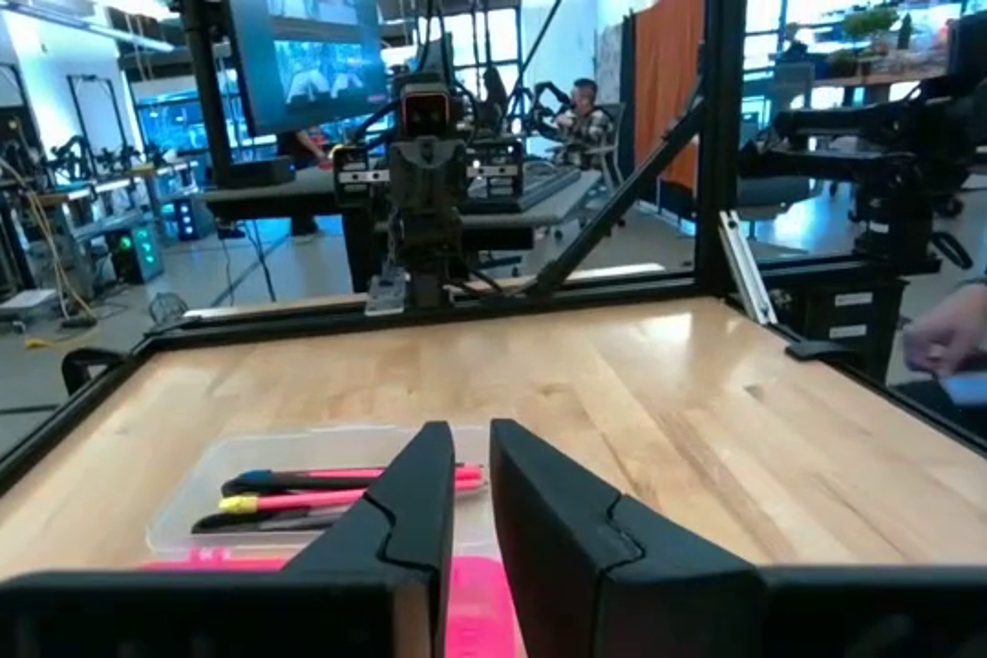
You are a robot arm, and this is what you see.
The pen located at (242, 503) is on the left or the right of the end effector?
left

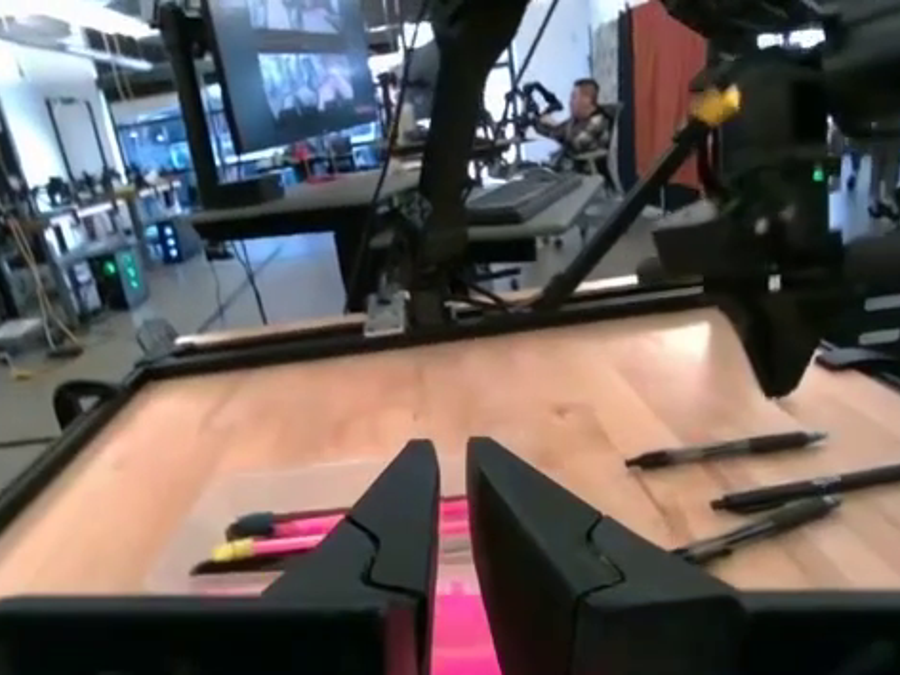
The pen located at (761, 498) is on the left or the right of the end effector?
right

